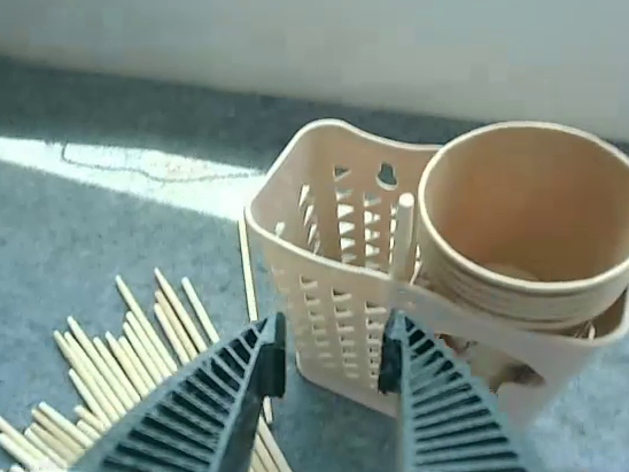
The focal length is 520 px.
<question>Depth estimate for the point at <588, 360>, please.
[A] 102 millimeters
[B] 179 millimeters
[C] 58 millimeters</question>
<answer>B</answer>
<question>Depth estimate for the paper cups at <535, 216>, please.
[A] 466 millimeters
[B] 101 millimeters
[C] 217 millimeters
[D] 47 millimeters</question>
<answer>C</answer>
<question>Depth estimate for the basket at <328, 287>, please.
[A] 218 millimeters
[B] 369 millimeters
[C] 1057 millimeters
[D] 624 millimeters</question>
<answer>A</answer>
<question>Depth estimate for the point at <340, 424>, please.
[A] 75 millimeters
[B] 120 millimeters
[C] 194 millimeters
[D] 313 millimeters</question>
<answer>D</answer>
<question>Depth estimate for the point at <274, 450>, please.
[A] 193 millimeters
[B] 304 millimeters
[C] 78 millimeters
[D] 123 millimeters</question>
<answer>B</answer>
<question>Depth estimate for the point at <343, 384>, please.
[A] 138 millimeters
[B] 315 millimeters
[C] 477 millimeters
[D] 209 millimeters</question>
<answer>B</answer>
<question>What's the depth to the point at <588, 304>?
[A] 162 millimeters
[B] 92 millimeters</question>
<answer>A</answer>
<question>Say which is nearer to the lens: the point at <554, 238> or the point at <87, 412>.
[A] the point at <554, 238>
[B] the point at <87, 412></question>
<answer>A</answer>
